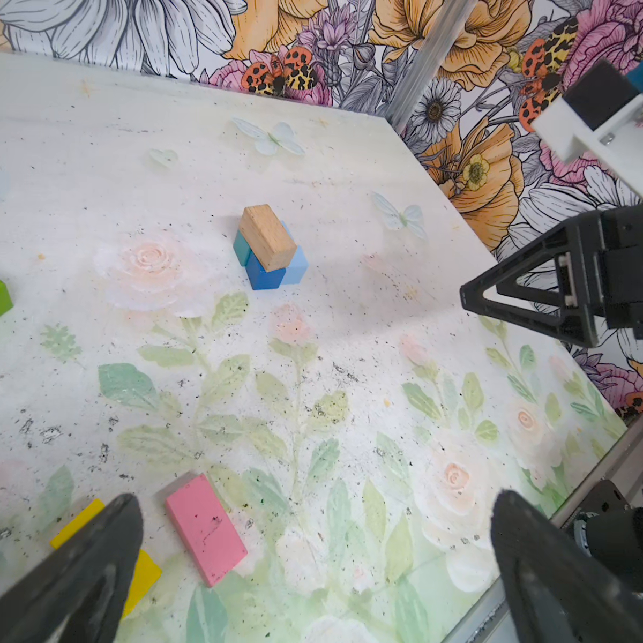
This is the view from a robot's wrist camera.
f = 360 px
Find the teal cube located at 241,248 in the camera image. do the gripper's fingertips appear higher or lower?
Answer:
Lower
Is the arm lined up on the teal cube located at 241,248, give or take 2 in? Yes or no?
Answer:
No
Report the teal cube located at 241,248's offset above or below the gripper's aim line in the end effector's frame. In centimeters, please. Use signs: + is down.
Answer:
3.4
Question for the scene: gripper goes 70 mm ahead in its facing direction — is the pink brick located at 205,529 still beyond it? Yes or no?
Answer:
Yes
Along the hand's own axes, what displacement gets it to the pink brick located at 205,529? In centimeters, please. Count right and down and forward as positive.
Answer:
[-7.5, 14.5, 9.5]
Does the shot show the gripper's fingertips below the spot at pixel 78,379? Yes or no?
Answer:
Yes
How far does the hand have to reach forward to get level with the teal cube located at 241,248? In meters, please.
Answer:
0.322
